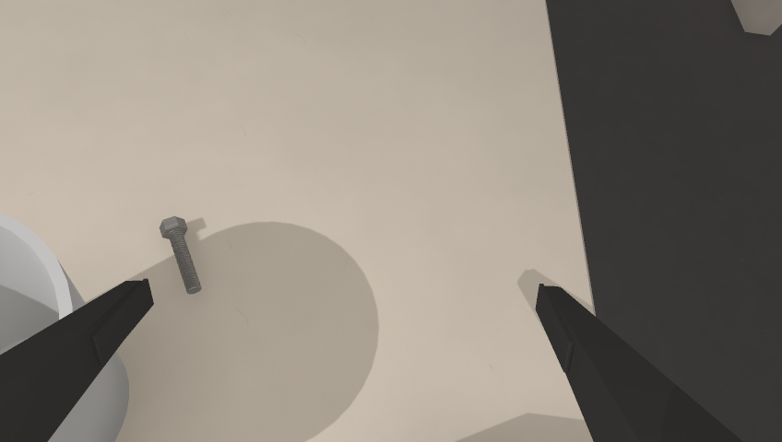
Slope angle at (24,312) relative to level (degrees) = 80 degrees
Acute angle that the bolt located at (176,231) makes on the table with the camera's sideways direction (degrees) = 63 degrees
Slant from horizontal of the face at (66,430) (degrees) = 80 degrees
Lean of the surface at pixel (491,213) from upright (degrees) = 90 degrees
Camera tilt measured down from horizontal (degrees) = 61 degrees
